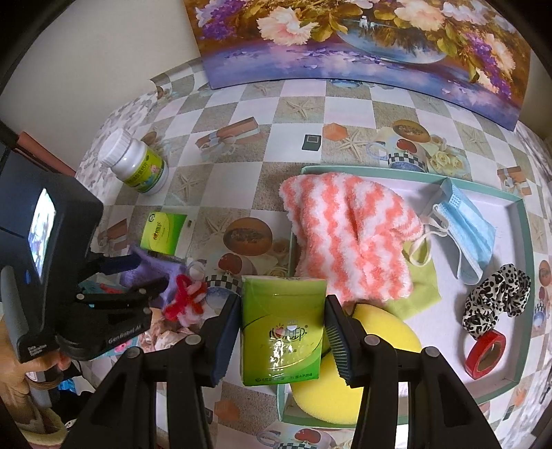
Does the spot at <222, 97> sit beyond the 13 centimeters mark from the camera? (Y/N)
Y
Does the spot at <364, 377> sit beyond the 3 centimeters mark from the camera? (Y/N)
Y
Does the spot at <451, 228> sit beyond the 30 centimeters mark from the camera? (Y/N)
N
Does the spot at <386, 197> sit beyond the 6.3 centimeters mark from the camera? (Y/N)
Y
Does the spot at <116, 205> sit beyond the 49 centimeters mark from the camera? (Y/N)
N
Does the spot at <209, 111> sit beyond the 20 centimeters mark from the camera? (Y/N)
Y
